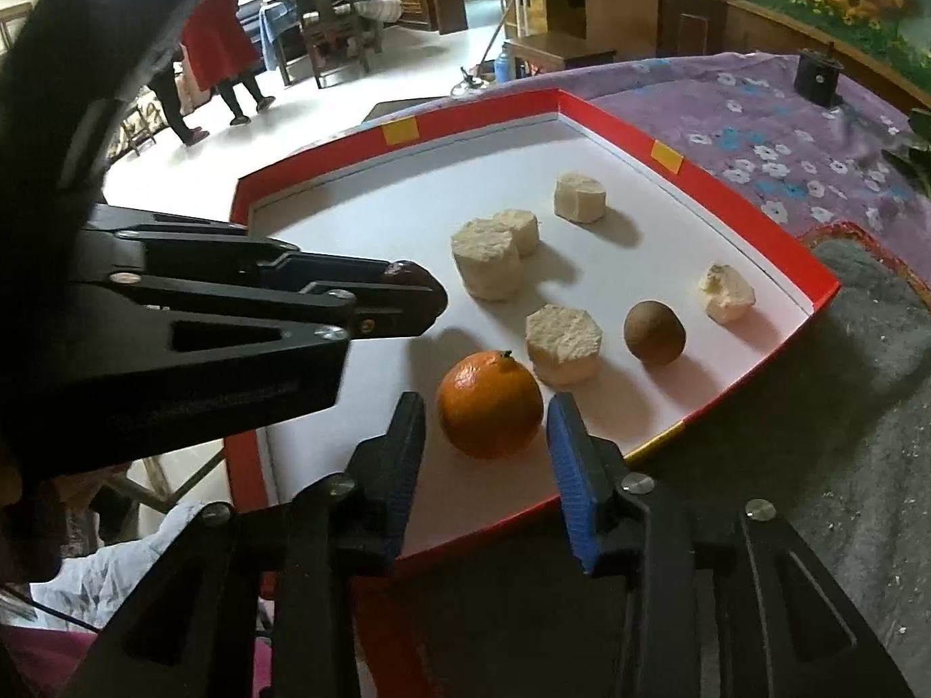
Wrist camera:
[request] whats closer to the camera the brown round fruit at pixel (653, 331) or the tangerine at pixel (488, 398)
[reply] the tangerine
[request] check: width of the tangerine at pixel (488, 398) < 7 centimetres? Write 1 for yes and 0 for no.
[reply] 1
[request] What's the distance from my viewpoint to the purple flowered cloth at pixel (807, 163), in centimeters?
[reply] approximately 26.1 centimetres
